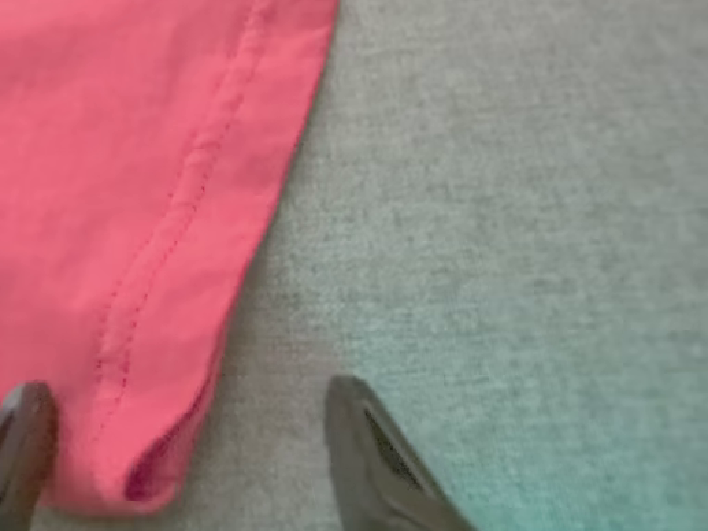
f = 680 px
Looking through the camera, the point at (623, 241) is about 4.6 inches away.
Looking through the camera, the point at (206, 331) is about 4.1 inches away.
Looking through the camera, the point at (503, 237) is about 4.6 inches away.
